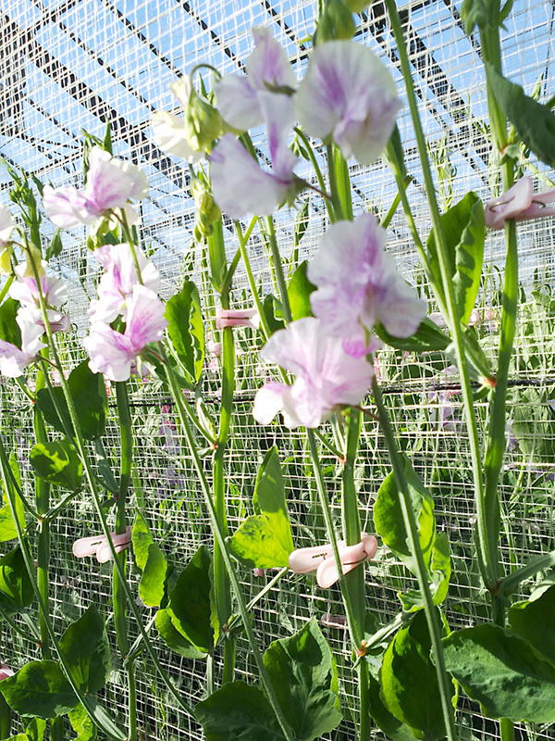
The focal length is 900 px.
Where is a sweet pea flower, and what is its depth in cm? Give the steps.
Location: (361, 285)
Endpoints: (337, 222), (374, 348)
Span in the image = √((374 - 337)² + (348 - 222)²) = 131 px
Physical span ≈ 4.4 cm
Distance = focal length × physical span / span in the image = 900 × 4.4 / 131 = 30.2 cm
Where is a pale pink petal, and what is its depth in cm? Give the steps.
Location: (349, 99)
Endpoints: (325, 43), (374, 160)
Span in the image = √((374 - 325)² + (160 - 43)²) = 127 px
Physical span ≈ 4.3 cm
Distance = focal length × physical span / span in the image = 900 × 4.3 / 127 = 30.5 cm
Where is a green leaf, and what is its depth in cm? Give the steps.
Location: (462, 250)
Endpoints: (462, 322), (467, 193)
Span in the image = √((467 - 462)² + (322 - 193)²) = 129 px
Physical span ≈ 5.8 cm
Distance = focal length × physical span / span in the image = 900 × 5.8 / 129 = 40.5 cm
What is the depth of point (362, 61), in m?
0.300
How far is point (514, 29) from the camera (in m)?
0.500
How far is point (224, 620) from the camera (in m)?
0.564
